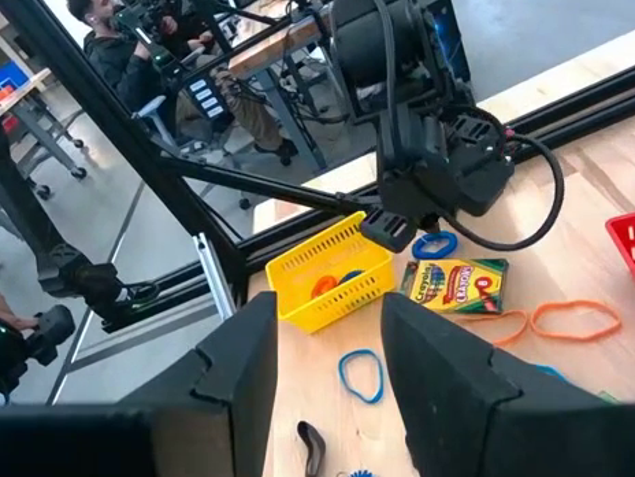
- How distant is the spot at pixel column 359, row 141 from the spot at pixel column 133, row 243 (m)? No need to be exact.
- 1.7 meters
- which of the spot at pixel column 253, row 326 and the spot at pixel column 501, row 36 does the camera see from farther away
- The spot at pixel column 501, row 36
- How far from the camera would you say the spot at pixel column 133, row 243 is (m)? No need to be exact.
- 2.9 meters
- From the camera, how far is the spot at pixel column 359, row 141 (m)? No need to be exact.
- 2.2 meters
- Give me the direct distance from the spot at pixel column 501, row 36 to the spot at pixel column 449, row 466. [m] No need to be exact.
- 3.1 meters
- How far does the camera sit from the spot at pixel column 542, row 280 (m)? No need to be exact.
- 0.5 meters
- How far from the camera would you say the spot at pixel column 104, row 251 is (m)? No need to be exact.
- 3.1 meters
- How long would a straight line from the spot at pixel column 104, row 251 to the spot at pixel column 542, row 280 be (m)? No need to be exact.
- 3.1 meters
